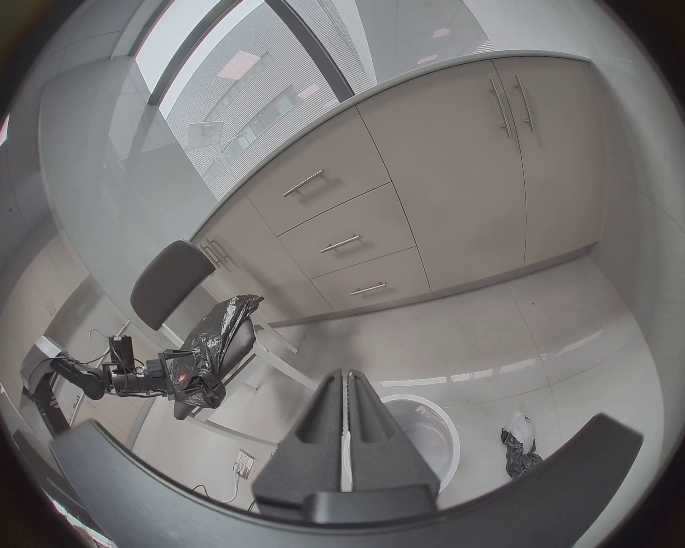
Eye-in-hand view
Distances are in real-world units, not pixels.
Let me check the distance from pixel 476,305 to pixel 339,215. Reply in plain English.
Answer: The real-world distance between pixel 476,305 and pixel 339,215 is approximately 63.5cm.
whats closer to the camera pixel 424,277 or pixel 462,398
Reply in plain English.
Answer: Comparing pixel 424,277 with pixel 462,398, the nearer to the camera is pixel 462,398.
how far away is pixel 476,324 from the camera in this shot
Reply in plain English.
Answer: The distance from the camera to pixel 476,324 is 58.6cm.
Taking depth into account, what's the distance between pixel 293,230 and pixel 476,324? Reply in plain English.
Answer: The estimated distance from pixel 476,324 to pixel 293,230 is 76.0cm.
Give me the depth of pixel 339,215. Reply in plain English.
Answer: The distance between the camera and pixel 339,215 comes out to 56.1cm.
